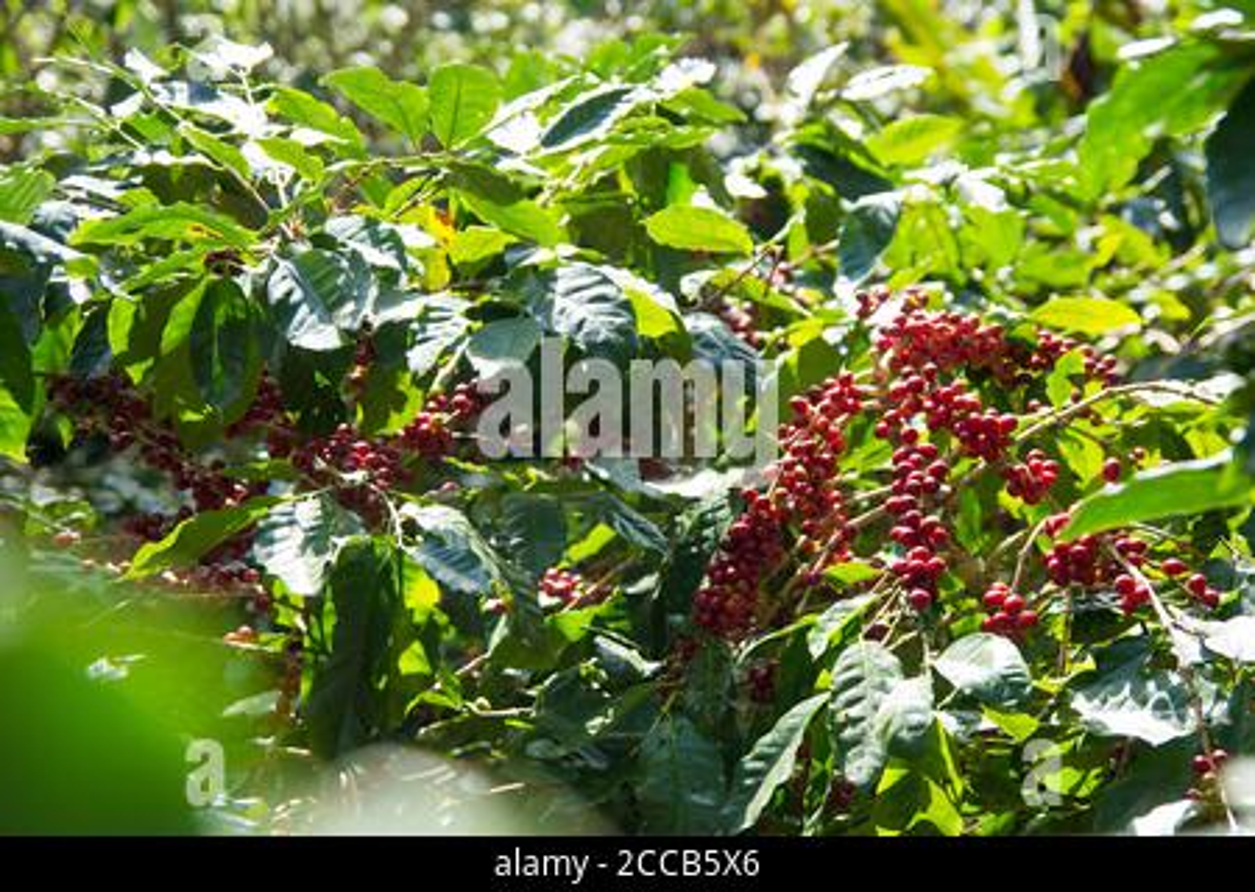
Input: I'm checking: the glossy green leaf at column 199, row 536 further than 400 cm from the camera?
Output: No.
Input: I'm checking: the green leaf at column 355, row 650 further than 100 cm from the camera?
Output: Yes.
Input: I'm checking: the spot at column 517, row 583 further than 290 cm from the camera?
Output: No.
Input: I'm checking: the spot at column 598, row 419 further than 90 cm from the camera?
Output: Yes.
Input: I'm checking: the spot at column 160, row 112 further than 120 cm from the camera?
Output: Yes.
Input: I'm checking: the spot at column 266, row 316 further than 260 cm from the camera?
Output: No.
